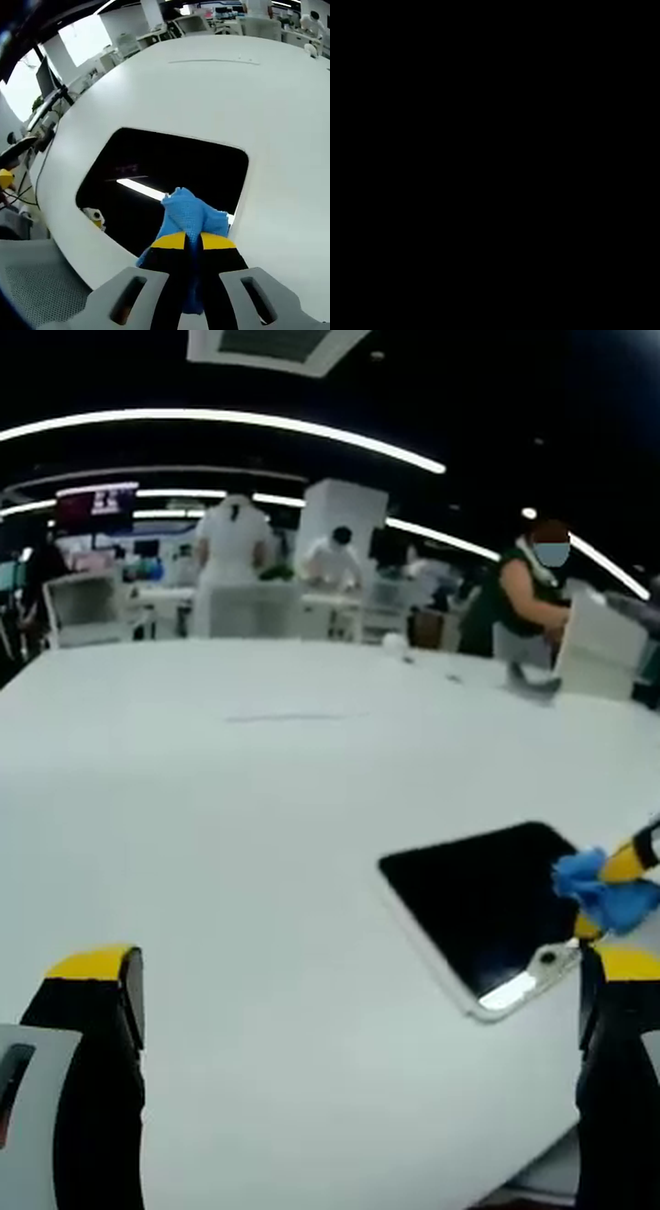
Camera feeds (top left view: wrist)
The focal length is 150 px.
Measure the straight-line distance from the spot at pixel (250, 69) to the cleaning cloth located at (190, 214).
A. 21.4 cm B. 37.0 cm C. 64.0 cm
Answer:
B. 37.0 cm
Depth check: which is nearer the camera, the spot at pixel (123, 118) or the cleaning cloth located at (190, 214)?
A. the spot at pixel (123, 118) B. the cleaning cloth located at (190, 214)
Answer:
B. the cleaning cloth located at (190, 214)
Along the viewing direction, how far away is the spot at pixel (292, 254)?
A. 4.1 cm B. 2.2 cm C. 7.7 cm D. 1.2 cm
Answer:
C. 7.7 cm
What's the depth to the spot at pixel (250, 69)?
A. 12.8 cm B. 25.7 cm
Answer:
B. 25.7 cm
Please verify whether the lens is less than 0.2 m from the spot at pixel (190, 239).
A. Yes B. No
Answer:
A. Yes
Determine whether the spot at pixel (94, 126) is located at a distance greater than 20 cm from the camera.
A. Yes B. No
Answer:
A. Yes
